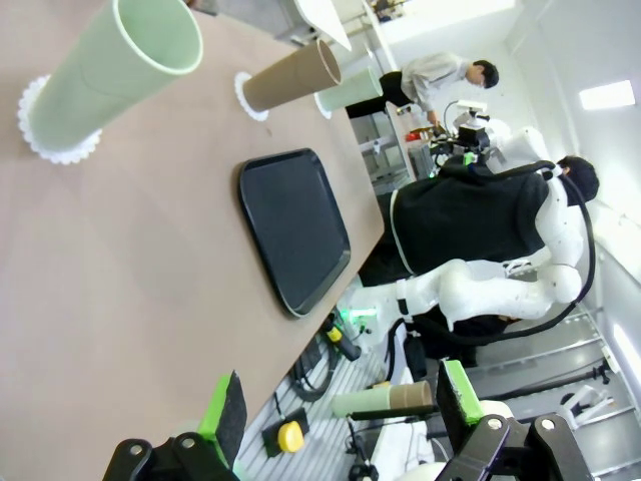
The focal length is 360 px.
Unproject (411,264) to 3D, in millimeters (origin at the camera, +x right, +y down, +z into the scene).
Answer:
(313, 62, 1238)

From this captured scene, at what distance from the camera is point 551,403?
262.6 centimetres

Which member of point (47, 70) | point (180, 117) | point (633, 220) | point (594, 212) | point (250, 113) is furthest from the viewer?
point (594, 212)

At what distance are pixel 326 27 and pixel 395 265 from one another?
0.968 m

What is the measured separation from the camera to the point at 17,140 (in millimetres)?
227

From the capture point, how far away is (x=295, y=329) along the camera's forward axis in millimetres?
566

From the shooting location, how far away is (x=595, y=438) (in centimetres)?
202.2

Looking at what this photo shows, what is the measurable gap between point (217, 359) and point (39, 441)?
0.232 m

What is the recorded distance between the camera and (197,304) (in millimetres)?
396

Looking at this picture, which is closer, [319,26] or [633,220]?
[319,26]

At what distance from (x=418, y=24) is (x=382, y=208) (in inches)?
132.65

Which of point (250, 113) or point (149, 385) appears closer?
point (149, 385)

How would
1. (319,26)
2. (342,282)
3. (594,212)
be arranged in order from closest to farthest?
(342,282), (319,26), (594,212)

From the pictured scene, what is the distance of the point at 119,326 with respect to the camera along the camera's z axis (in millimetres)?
297

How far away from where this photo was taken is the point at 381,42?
10.793ft

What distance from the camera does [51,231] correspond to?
0.824 ft

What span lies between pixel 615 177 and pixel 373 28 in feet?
9.752

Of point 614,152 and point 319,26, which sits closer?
point 319,26

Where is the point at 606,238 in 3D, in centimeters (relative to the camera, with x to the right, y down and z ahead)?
(287.6, -7.3, 287.2)

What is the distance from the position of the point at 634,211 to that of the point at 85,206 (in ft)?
11.644

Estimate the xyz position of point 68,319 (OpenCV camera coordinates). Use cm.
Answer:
(-21.1, 6.1, 25.1)

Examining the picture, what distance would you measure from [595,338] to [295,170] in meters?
3.899

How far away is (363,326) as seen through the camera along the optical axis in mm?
1067
